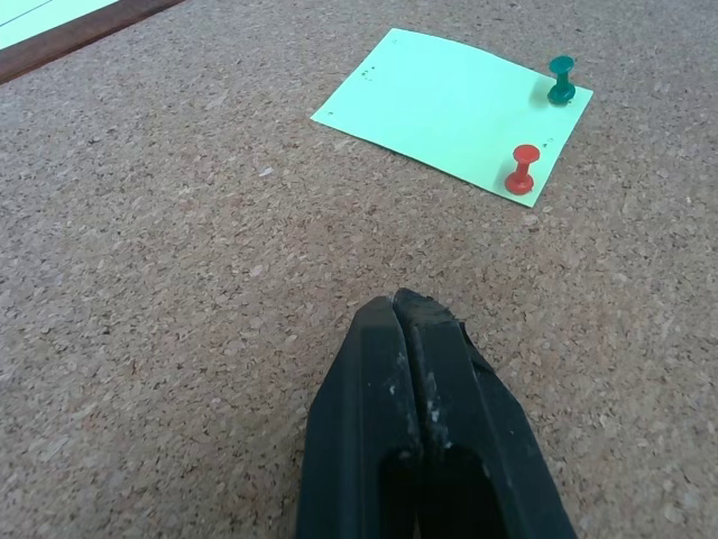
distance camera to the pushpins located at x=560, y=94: 5.9in.
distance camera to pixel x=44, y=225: 4.8in.
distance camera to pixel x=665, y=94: 6.1in.
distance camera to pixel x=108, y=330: 4.1in.
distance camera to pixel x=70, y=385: 3.8in.
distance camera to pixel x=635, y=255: 4.5in.
